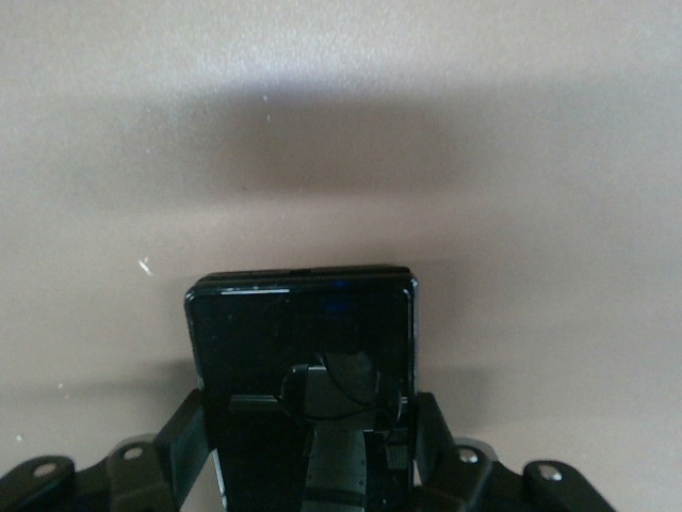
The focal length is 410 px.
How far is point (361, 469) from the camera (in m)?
0.135
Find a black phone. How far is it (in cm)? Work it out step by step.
Pixel: (290, 344)
Opposite edges: (201, 388), (416, 388)
Span in pixels = 416 - 201 = 215 px
Physical span ≈ 6.9 cm
Depth = focal length × physical span / span in pixels = 410 × 6.9 / 215 = 13.2 cm
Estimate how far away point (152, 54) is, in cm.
11.4
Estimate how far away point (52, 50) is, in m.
0.113
